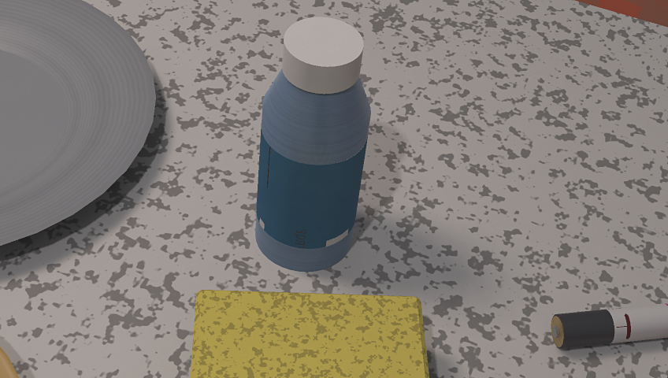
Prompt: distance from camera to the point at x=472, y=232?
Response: 0.503 m

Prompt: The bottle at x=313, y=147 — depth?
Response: 0.426 m

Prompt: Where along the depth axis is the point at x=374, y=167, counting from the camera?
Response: 0.527 m

